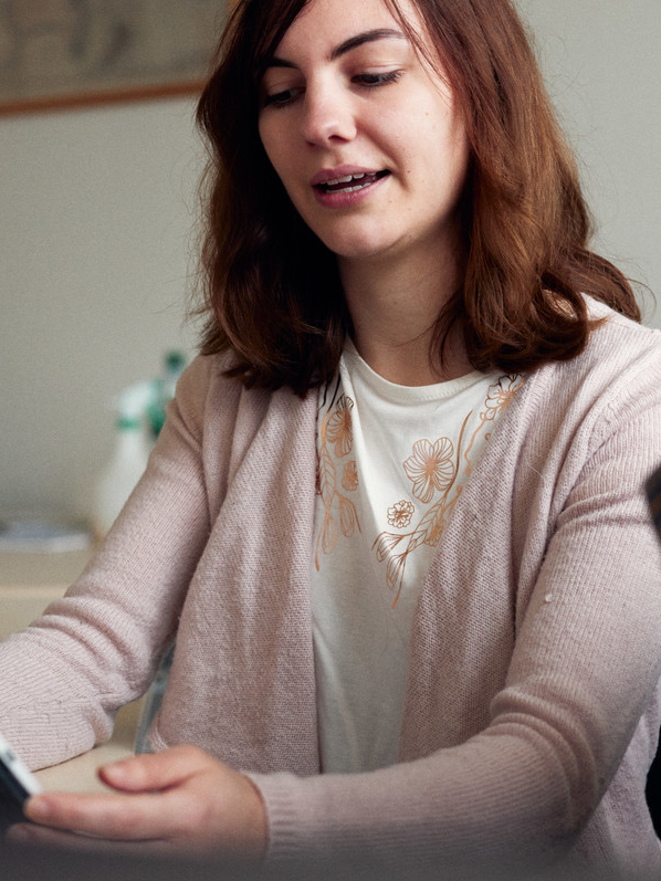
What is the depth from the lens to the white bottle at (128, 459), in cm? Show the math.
Edge pixels: (144, 381), (102, 537)
True span parallel to the image plane ≈ 27.6 cm
Apparent span = √((144 − 102)² + (537 − 381)²) = 162 px
Focal length ≈ 1420 px
Depth = focal length × true span ÷ apparent span = 1420 × 27.6 ÷ 162 = 241.9 cm
